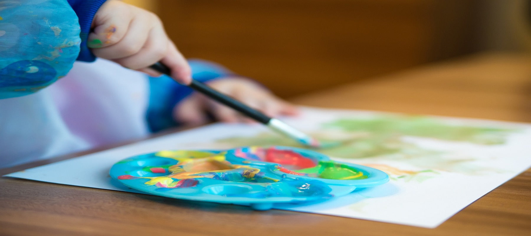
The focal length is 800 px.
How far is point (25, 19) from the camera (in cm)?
53.5
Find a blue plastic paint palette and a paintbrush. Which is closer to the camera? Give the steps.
Blue plastic paint palette: pixel (244, 176), depth ≈ 54.2 cm
Paintbrush: pixel (245, 110), depth ≈ 67.8 cm
Comparison: 54.2 < 67.8
Closer to the camera: blue plastic paint palette
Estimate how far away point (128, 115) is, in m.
0.825
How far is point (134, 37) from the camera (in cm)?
58.3
